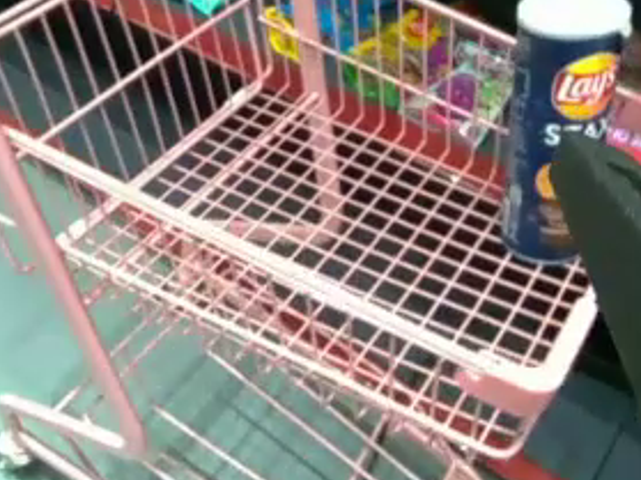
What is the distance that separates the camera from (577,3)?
513mm

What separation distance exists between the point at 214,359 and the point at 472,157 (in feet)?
1.776

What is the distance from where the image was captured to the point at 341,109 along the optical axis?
0.890 meters

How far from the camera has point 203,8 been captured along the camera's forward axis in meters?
0.982

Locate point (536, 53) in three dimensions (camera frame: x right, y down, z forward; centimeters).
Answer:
(14.1, -12.3, 51.1)

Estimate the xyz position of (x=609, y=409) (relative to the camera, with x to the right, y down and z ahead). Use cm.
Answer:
(39.7, 23.5, 113.1)

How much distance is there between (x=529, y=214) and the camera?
0.583 meters

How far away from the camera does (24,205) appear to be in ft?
1.687

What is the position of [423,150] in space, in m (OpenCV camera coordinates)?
(0.116, -0.103, 0.881)

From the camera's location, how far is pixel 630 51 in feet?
3.234

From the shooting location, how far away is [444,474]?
1096mm

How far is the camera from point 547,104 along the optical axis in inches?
20.78

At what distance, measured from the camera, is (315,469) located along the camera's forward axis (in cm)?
108.4
